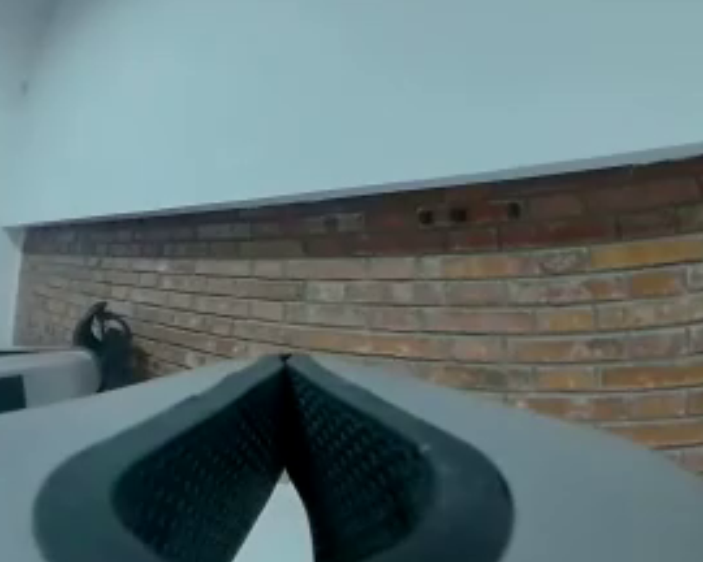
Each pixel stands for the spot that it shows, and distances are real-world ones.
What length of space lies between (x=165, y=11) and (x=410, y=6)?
104.2 centimetres

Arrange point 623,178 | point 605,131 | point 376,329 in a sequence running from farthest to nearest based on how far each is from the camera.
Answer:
point 376,329 > point 623,178 > point 605,131

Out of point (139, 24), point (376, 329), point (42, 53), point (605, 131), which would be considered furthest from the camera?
point (42, 53)

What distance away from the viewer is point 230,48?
994 millimetres

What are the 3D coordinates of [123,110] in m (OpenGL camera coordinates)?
(-0.862, 0.614, -1.230)

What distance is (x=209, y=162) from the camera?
1006mm

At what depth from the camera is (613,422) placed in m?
0.732

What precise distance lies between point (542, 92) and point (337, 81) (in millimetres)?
455

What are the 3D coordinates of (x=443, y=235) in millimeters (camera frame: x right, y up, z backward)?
(207, 96, -883)

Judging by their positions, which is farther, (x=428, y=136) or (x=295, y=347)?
(x=295, y=347)

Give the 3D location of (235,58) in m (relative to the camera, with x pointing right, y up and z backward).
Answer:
(-0.332, 0.640, -0.983)

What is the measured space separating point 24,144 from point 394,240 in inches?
86.32

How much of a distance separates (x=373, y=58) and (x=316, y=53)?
0.550ft

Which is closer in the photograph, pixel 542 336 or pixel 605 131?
pixel 605 131

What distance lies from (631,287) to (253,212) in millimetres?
944

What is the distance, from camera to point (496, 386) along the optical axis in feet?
2.730

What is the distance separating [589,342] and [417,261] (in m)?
0.391

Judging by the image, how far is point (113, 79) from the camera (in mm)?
1292

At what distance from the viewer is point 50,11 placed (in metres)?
1.813

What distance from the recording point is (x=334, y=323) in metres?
0.994

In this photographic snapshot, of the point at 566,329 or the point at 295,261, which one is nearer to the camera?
the point at 566,329

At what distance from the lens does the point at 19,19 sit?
163.8 cm

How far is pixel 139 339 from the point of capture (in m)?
1.319
